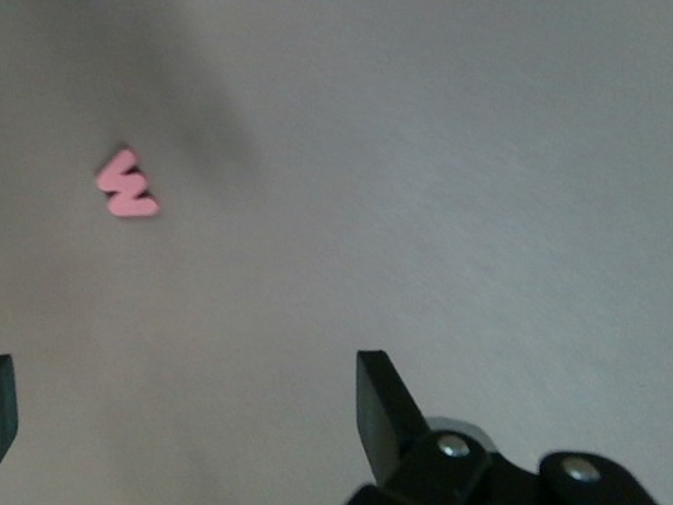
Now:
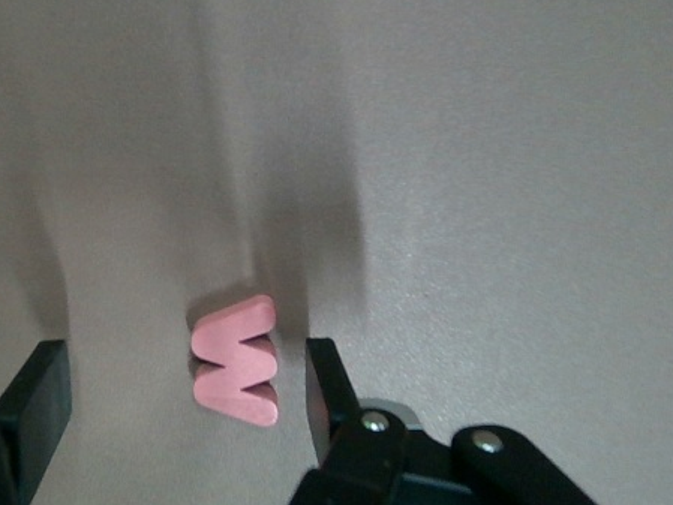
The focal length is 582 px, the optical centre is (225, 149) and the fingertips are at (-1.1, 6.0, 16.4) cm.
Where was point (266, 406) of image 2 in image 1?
[150, 204]
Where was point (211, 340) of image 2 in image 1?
[108, 179]
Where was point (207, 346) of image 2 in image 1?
[107, 184]
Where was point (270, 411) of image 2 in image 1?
[153, 206]
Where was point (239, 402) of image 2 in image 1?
[135, 206]
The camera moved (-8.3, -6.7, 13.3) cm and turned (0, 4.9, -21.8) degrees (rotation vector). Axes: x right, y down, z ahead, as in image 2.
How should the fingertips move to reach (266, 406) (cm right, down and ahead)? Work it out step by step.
In image 1: (150, 204)
Lens distortion: small
Corrected for the turn = (150, 204) rotated by (0, -4.9, 21.8) degrees = (84, 163)
Shift in y = 163 - 406 = -243 px
Pixels from centre = 163 - 149 = 14 px
Depth = (focal length * move down - pixels from centre * move ahead) / shift = (582 * (-6.7) - 14 * 13.3) / (-243) = (-3899.4 - 186.2) / (-243) = -4085.6 / (-243) = 16.8 cm
Right of the camera = (x - centre x) * depth / focal length = (266 - 225) * 16.8 / 582 = 1.2 cm
Down from the camera = (y - centre y) * depth / focal length = (406 - 149) * 16.8 / 582 = 7.4 cm
From the fingertips = (right, down, depth) - fingertips = (1.2, 7.4, 16.8) - (-1.1, 6.0, 16.4) = (2.3, 1.4, 0.4) cm
Between the fingers? maybe
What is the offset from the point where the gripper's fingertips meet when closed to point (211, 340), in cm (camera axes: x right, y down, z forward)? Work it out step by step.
In image 1: (108, 179)
Lens distortion: small
Corrected for the turn = (108, 179) rotated by (0, -4.9, 21.8) degrees = (54, 124)
Shift in y = 124 - 340 = -216 px
Pixels from centre = 124 - 149 = -25 px
Depth = (focal length * move down - pixels from centre * move ahead) / shift = (582 * (-6.7) - (-25) * 13.3) / (-216) = (-3899.4 - (-332.5)) / (-216) = -3566.9 / (-216) = 16.5 cm
Right of the camera = (x - centre x) * depth / focal length = (211 - 225) * 16.5 / 582 = -0.4 cm
Down from the camera = (y - centre y) * depth / focal length = (340 - 149) * 16.5 / 582 = 5.4 cm
From the fingertips = (right, down, depth) - fingertips = (-0.4, 5.4, 16.5) - (-1.1, 6.0, 16.4) = (0.7, -0.6, 0.1) cm
Between the fingers? yes
